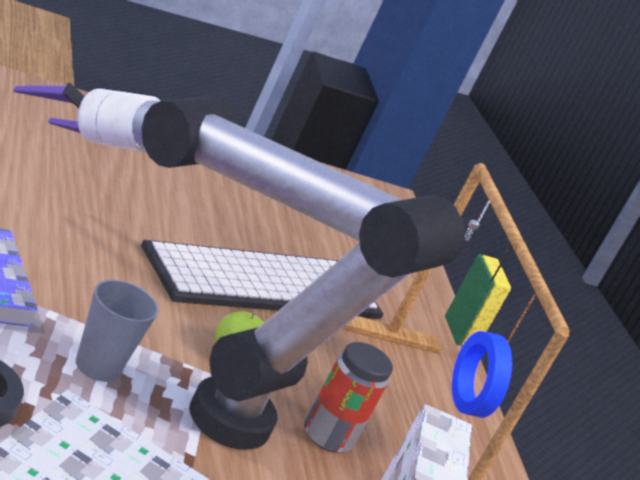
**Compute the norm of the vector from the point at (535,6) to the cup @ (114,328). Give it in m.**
4.03

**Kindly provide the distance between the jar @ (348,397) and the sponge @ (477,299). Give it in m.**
0.25

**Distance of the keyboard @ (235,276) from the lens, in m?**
2.31

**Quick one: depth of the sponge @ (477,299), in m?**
2.16

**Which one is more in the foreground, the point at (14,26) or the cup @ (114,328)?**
cup @ (114,328)

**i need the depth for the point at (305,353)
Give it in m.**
1.93

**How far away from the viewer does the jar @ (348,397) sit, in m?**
2.03

